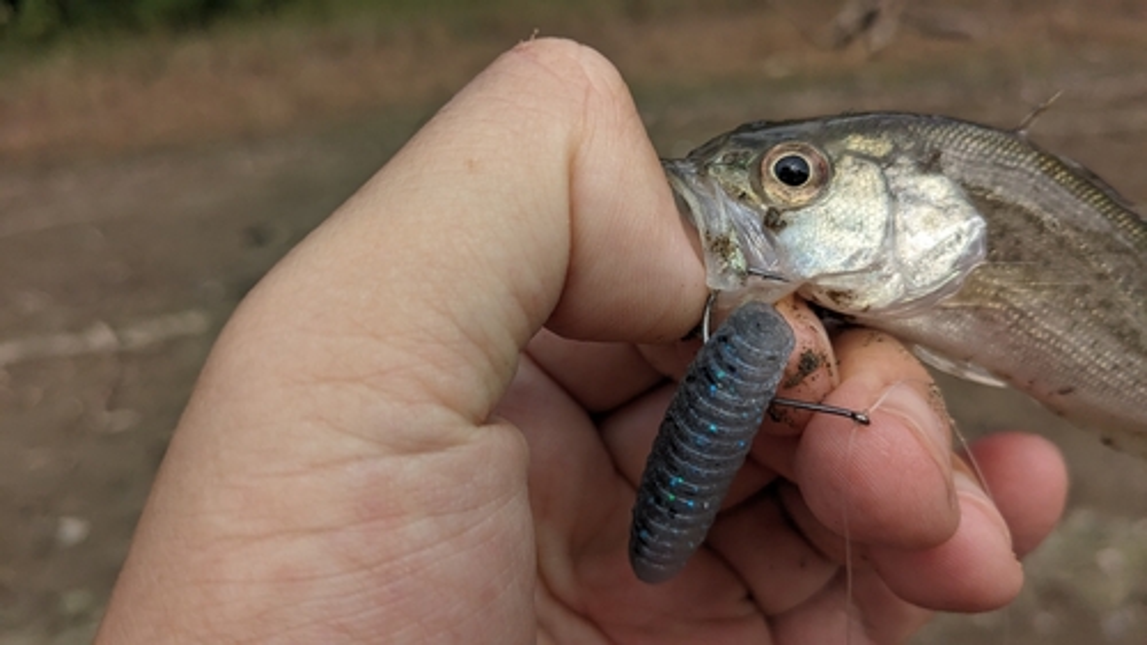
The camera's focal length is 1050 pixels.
A gripper closing on the black ribbed lure at (707, 437) needs an opening of about 1.1 centimeters.
The span of the black ribbed lure at (707, 437) along its longest direction is 3.6 centimeters.
Measured from the camera, the black ribbed lure at (707, 437) is 12.5 centimeters away.
